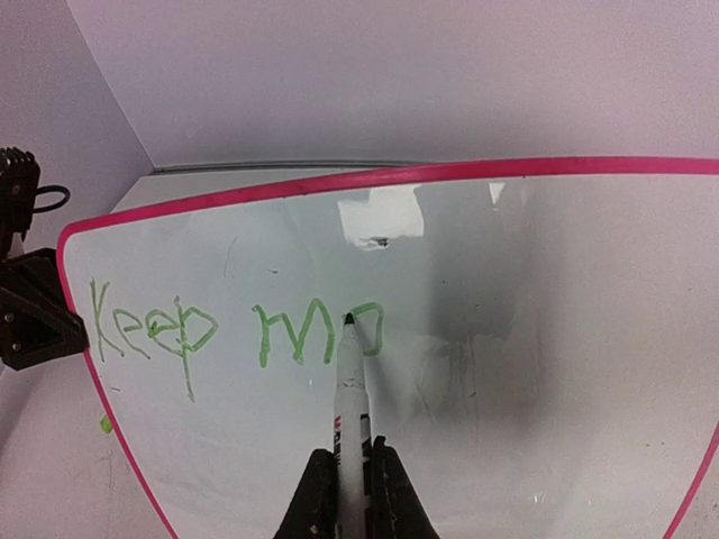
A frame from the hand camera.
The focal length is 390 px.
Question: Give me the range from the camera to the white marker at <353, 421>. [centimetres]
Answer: 9.9 centimetres

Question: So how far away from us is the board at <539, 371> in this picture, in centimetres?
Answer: 14.2 centimetres

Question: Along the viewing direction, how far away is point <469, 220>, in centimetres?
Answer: 13.2 centimetres

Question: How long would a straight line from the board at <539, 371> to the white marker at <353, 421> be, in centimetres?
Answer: 8.8 centimetres

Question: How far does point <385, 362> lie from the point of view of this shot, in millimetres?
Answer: 152 millimetres

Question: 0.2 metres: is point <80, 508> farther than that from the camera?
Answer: Yes

